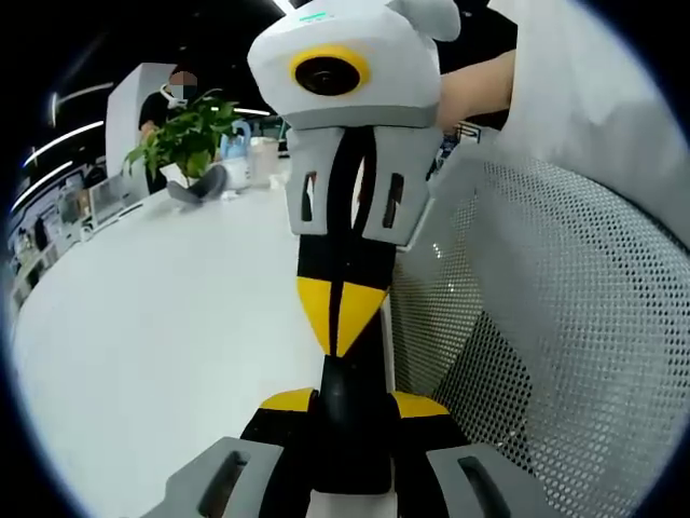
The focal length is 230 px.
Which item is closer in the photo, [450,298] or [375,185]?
[375,185]

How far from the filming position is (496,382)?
123 millimetres

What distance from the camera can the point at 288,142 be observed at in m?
0.099

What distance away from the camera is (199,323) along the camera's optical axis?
161 mm

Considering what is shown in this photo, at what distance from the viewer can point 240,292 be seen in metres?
0.198

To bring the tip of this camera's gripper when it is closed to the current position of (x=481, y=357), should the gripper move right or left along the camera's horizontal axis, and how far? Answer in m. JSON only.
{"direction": "right", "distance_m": 0.091}

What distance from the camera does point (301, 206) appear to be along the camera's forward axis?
0.104m

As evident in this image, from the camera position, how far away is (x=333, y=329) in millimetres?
114

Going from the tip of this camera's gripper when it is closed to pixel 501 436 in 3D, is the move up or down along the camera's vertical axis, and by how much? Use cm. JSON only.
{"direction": "down", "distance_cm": 4.8}

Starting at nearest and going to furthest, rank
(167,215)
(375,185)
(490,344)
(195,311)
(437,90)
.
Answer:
1. (437,90)
2. (375,185)
3. (490,344)
4. (195,311)
5. (167,215)

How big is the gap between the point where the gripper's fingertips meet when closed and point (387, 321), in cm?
5.9

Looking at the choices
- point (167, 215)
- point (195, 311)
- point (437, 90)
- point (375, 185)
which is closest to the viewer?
point (437, 90)

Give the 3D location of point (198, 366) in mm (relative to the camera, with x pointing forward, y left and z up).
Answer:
(128, 115, -63)

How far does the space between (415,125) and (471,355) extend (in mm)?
151

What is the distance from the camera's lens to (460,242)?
188 millimetres

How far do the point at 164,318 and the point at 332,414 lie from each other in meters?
0.186

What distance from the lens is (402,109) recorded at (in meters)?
0.070

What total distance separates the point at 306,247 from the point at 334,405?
7.7cm

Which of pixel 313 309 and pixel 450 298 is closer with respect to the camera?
pixel 313 309

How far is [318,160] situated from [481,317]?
0.150 meters

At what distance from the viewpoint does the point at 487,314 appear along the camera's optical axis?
146 mm

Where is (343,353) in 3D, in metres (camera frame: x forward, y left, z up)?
(0.115, 0.007, -0.039)

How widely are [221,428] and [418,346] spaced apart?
0.155m

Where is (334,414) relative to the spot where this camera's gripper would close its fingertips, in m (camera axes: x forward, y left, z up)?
(-0.031, 0.008, -0.013)

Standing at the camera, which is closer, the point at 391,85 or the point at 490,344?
the point at 391,85

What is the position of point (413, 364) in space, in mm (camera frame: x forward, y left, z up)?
(162, -42, -64)

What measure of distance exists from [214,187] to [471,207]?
582 mm
